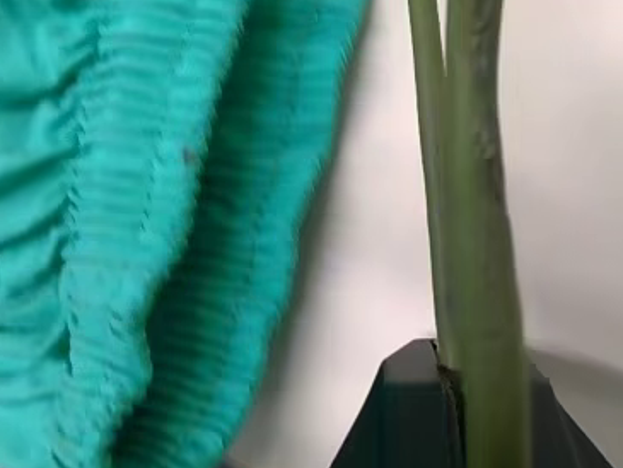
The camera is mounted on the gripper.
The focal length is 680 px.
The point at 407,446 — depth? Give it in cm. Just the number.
6.5
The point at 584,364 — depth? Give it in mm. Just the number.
101
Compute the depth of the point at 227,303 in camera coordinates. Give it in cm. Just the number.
11.6
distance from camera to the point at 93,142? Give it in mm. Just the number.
107
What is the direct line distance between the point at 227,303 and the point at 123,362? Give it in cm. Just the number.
2.0
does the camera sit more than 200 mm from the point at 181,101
No.
